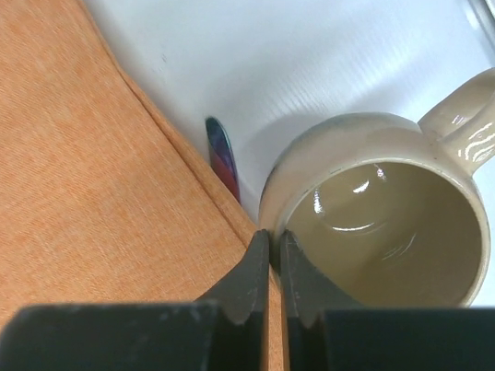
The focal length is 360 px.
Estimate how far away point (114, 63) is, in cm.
22.4
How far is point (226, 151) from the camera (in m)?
0.26
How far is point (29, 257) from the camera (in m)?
0.27
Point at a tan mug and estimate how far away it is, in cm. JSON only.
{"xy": [374, 191], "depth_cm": 19.2}
